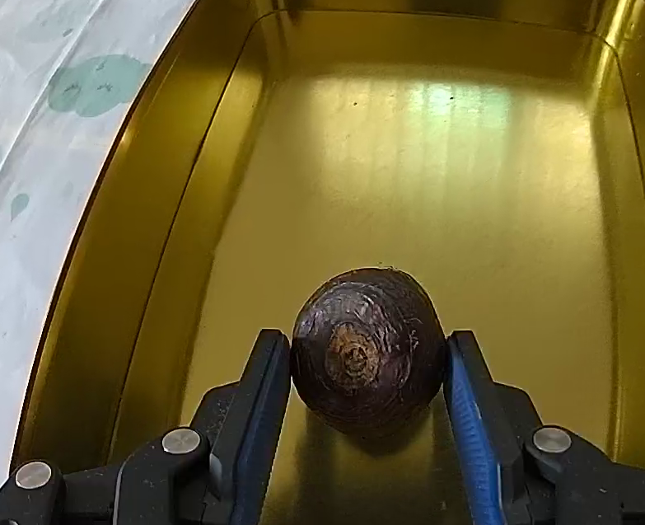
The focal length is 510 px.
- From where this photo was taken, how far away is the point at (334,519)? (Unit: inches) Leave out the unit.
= 5.2
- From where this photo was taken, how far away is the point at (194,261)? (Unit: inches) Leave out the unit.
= 6.8
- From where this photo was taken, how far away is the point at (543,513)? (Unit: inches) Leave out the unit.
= 2.6
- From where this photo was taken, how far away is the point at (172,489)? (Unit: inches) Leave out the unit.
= 2.8
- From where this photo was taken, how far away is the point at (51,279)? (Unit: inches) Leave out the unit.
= 7.1
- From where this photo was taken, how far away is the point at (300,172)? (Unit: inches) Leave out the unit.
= 7.1
